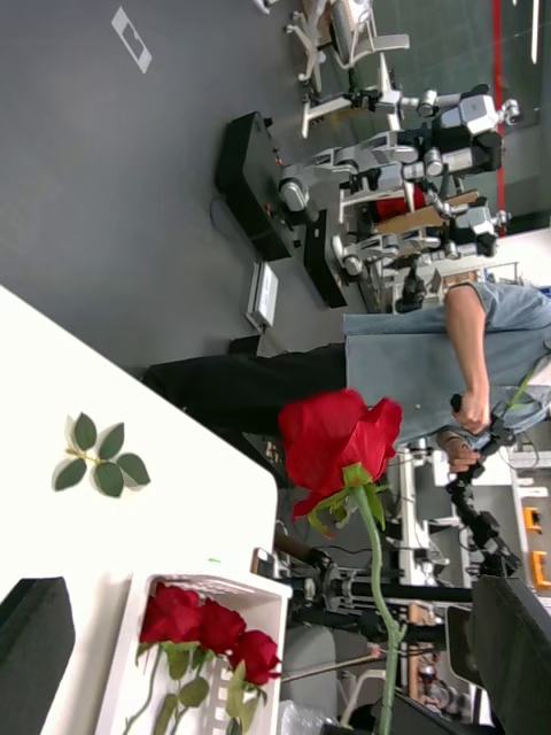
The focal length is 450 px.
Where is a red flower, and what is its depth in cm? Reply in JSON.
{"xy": [258, 655], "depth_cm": 63.3}
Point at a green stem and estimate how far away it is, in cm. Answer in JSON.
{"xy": [160, 651], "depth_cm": 59.2}
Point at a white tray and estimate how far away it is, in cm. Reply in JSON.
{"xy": [126, 687], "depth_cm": 50.1}
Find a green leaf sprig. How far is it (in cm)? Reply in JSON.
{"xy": [109, 471], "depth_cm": 56.3}
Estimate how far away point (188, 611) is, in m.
0.557
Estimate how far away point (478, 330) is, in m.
1.021
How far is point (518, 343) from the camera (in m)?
1.090
